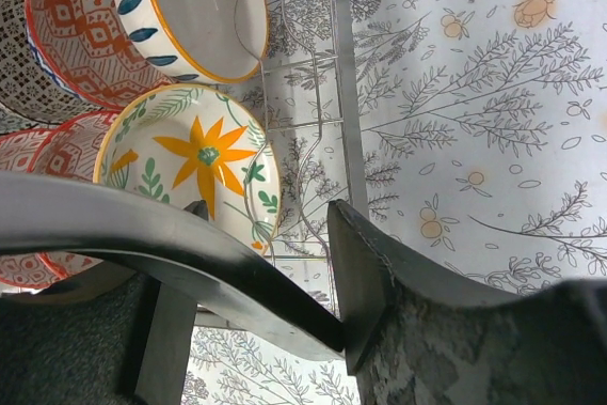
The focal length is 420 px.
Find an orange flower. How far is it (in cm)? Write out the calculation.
Pixel: (207, 152)
Endpoints: (175, 179), (248, 150)
Apparent span = √((248 − 175)² + (179 − 150)²) = 79 px
Actual span ≈ 5.2 cm
Depth = focal length × actual span ÷ apparent span = 420 × 5.2 ÷ 79 = 27.6 cm
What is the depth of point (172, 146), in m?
0.278
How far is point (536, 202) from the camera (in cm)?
24.4
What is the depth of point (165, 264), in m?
0.076
